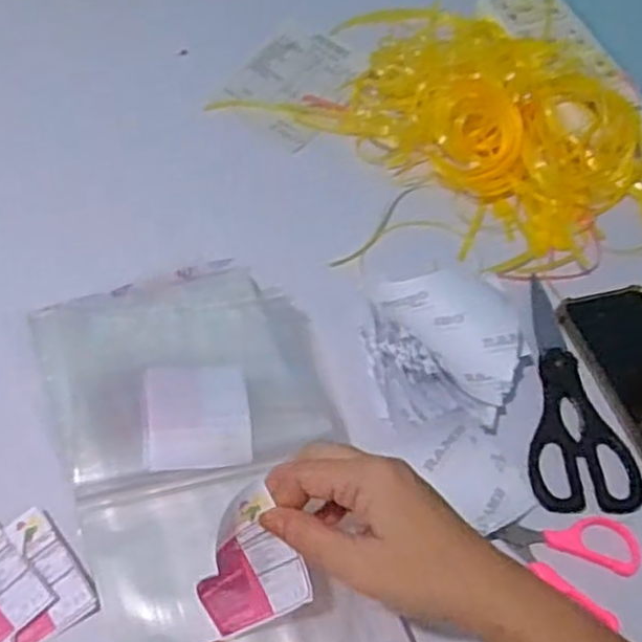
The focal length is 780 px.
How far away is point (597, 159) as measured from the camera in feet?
2.302

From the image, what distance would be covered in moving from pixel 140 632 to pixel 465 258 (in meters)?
0.373

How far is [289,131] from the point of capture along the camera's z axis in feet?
2.263

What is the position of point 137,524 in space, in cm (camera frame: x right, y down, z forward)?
(-10.8, 12.0, 44.8)

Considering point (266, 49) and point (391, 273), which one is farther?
point (266, 49)

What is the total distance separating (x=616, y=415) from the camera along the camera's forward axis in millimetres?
553

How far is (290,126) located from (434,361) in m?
0.285

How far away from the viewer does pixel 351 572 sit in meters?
0.370

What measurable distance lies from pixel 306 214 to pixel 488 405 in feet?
0.718

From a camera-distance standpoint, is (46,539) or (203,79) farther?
(203,79)

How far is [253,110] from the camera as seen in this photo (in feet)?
2.297

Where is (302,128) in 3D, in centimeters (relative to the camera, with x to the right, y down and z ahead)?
(-1.7, -17.0, 69.2)

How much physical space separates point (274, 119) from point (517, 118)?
0.211 metres

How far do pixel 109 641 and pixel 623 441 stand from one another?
359mm

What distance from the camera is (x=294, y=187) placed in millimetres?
654

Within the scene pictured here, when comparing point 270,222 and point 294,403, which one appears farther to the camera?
point 270,222

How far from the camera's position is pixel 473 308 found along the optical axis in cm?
56.2

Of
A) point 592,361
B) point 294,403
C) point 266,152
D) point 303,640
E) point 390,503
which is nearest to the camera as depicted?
point 390,503

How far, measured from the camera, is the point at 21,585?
1.414 ft

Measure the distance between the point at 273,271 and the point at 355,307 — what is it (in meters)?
0.073

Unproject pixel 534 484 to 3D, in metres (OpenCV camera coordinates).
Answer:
(0.141, 0.108, 0.515)

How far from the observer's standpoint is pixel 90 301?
1.735 feet

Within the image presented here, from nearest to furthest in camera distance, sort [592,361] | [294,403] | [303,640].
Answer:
1. [303,640]
2. [294,403]
3. [592,361]
